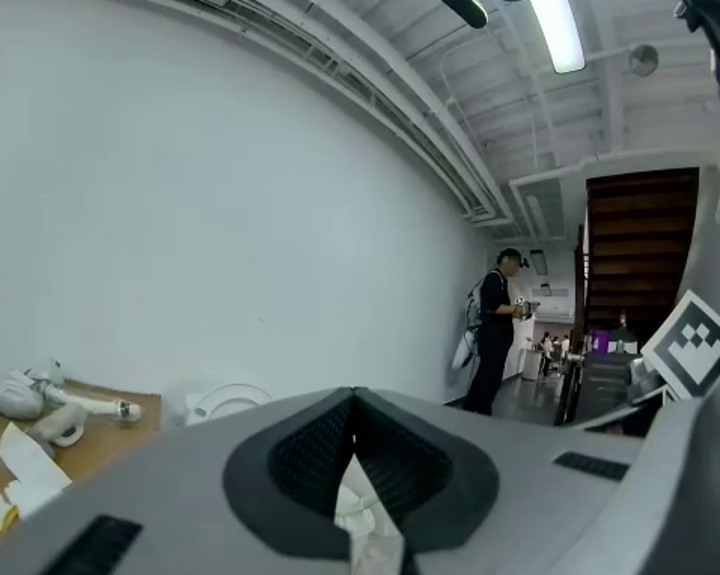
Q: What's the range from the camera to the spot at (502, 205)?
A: Approx. 226 centimeters
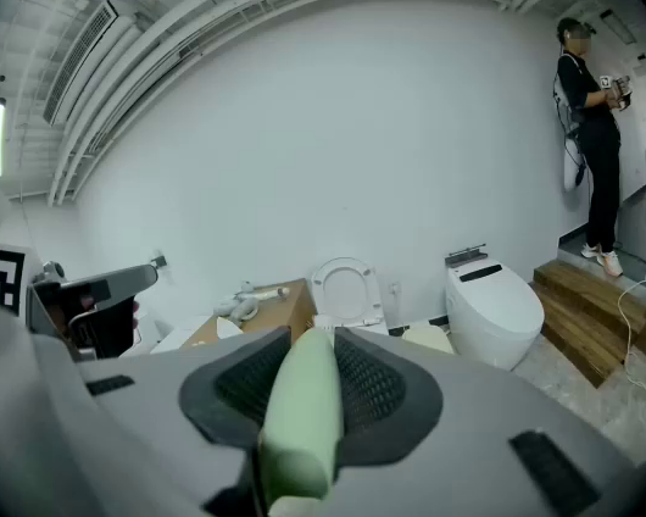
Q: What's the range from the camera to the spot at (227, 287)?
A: Approx. 138 centimeters
